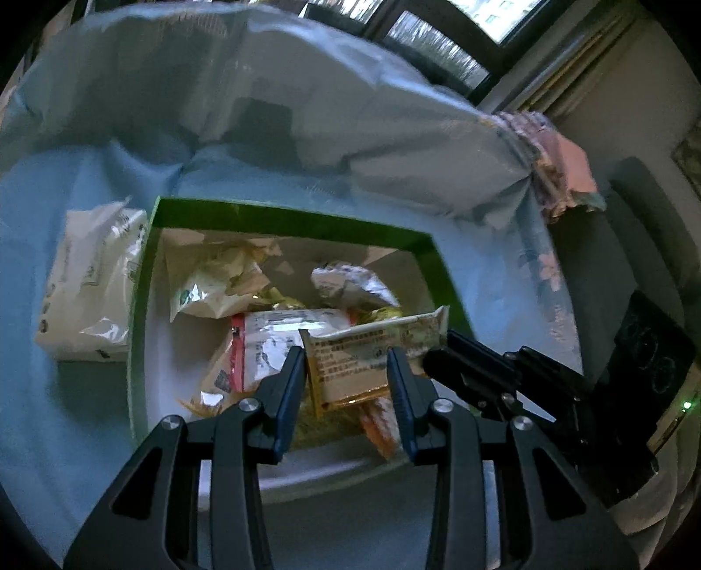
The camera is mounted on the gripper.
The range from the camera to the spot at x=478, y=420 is 0.072 metres.
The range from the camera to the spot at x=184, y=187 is 0.241 metres.
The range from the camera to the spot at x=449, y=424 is 0.067 metres.
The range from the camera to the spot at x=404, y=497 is 0.183 metres.
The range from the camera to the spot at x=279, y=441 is 0.068 metres.
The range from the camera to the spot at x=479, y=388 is 0.115 metres.
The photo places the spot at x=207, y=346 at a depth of 0.184 metres.
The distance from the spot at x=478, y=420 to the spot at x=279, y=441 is 0.062 metres.
